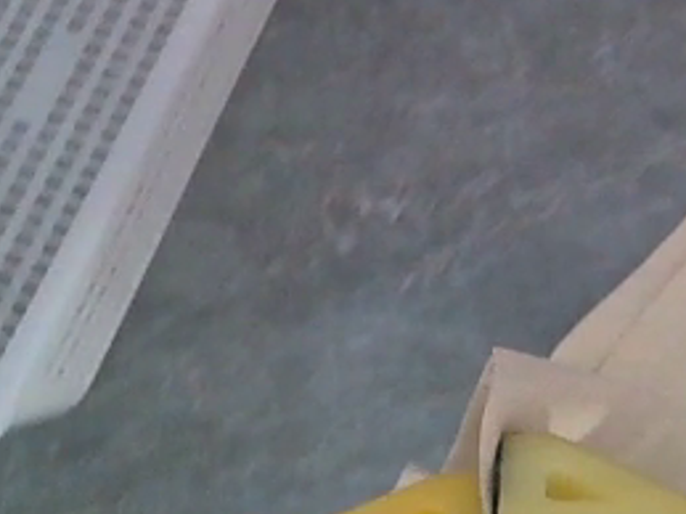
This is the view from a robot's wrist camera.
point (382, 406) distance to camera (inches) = 16.8
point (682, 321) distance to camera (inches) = 15.5
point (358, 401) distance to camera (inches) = 17.0
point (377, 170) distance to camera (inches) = 18.0
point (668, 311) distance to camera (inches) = 15.6
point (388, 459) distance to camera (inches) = 16.6
